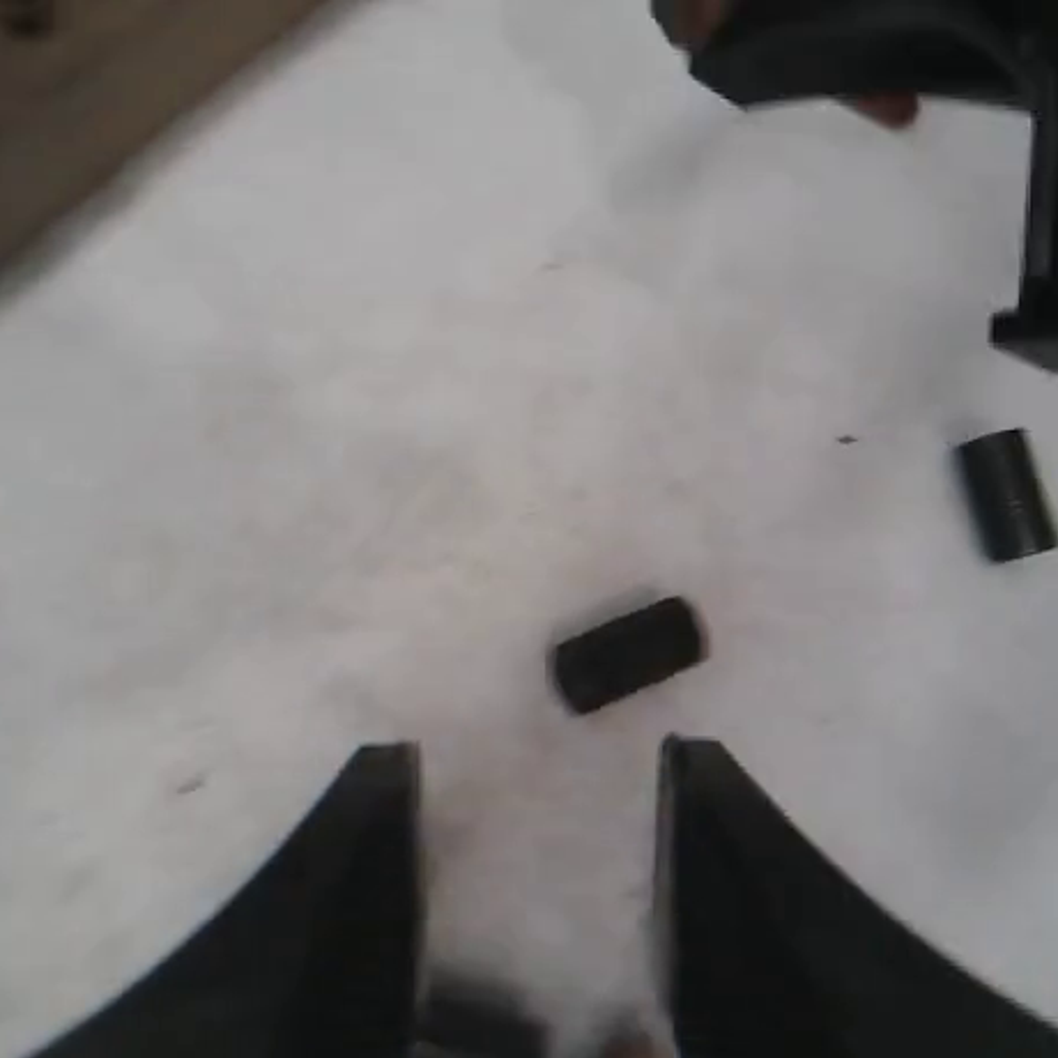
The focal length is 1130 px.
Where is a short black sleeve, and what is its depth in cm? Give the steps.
Location: (626, 654)
Edge pixels: (554, 687), (697, 622)
Apparent span = sqrt((697 - 554)**2 + (687 - 622)**2) = 157 px
Actual span ~ 3.9 cm
Distance = focal length * actual span / apparent span = 1130 * 3.9 / 157 = 28.1 cm
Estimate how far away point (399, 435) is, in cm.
28.2
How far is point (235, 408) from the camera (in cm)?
27.2
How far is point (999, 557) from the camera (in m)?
0.318
